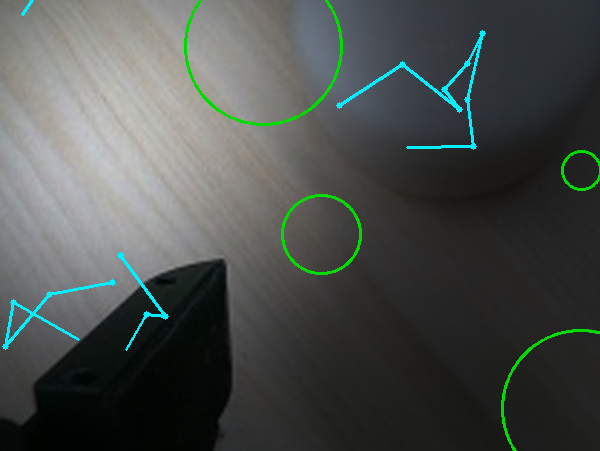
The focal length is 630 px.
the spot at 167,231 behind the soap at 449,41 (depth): 41mm
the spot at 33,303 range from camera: 158mm
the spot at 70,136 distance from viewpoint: 165mm
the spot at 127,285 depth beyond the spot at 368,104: 38mm
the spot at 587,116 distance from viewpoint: 145mm
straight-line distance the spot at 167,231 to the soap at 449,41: 80mm
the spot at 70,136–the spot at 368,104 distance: 85mm
